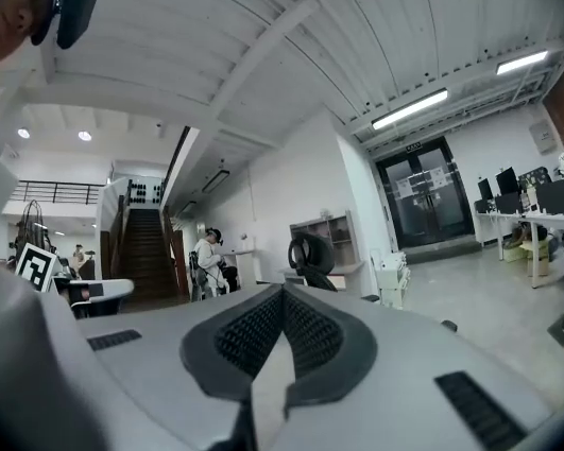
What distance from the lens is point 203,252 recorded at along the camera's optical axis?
6.718 ft

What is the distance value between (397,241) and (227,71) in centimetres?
472.6

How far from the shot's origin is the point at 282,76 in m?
1.388

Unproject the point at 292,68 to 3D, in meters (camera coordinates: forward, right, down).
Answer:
(1.285, 0.116, -1.728)

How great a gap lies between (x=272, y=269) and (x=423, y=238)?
359.1cm

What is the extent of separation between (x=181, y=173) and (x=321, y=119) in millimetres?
2717

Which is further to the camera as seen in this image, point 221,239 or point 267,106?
point 221,239

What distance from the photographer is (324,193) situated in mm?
2009

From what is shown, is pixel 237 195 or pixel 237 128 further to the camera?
pixel 237 195

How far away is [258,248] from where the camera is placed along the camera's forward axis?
3.064 metres

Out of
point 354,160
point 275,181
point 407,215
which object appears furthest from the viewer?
point 407,215

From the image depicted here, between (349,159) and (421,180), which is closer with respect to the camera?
(349,159)

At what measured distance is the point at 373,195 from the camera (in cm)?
246.6

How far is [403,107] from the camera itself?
1454mm

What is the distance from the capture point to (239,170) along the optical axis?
348.0 centimetres

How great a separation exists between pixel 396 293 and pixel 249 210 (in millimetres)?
2840

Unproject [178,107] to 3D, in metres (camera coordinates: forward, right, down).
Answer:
(1.351, -1.192, -1.313)

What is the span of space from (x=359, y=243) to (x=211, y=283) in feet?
6.433

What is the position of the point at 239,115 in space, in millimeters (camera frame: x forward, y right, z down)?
(1899, -607, -1540)

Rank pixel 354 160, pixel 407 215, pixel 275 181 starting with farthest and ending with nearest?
pixel 407 215 > pixel 275 181 > pixel 354 160

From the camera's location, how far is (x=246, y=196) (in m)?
3.283

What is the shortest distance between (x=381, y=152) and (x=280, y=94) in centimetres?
285.3

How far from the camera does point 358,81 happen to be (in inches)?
58.26
